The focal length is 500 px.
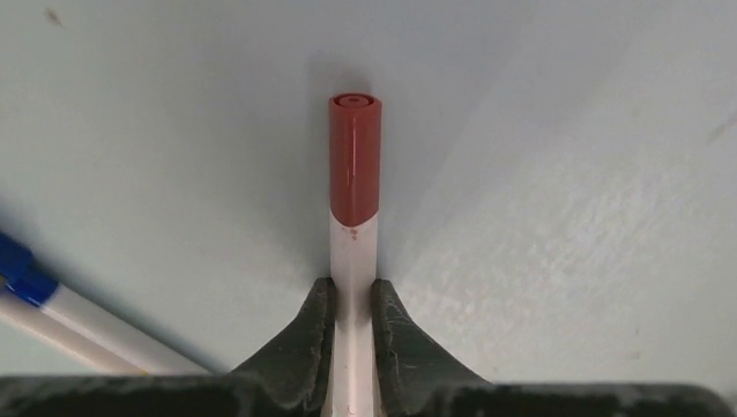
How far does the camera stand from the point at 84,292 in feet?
0.479

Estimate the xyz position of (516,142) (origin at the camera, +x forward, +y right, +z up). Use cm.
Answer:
(12.8, 3.8, 1.7)

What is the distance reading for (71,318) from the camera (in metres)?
0.140

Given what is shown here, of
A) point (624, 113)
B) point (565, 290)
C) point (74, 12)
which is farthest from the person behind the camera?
point (565, 290)

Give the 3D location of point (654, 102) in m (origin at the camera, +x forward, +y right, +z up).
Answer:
(0.125, 0.071, 0.026)

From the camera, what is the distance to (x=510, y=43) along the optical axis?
4.50 inches

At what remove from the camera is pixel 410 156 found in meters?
0.129

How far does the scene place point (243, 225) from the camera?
5.40 inches

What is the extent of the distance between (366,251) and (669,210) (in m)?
0.089

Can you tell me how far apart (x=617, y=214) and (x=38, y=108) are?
0.503ft

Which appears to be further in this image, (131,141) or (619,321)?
(619,321)

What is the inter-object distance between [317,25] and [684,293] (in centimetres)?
14.5

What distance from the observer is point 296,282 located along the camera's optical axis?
149 millimetres

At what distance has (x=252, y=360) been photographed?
8.6 cm

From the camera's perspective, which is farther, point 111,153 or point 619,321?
point 619,321

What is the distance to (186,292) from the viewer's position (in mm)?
149

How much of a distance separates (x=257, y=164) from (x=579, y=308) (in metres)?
0.114

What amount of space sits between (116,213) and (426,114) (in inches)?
3.39

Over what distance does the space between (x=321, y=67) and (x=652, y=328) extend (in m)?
0.144

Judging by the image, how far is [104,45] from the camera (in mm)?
109

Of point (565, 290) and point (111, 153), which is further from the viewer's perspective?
point (565, 290)

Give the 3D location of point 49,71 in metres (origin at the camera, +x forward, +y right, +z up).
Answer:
(0.111, -0.072, 0.031)

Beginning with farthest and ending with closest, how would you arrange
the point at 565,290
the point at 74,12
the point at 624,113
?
the point at 565,290
the point at 624,113
the point at 74,12
